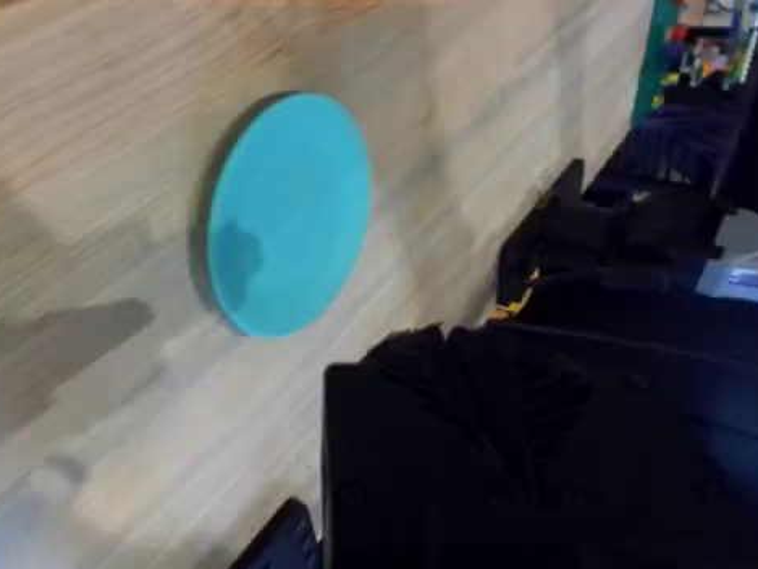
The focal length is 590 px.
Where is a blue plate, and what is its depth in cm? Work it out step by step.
Pixel: (288, 223)
Opposite edges: (265, 334), (313, 95)
Apparent size = sqrt((313 - 265)^2 + (334 - 95)^2) = 244 px
Actual size ≈ 11.2 cm
Depth = focal length * actual size / apparent size = 590 * 11.2 / 244 = 27.1 cm
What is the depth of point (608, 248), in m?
0.54
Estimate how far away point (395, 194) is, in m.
0.36
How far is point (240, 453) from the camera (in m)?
0.31
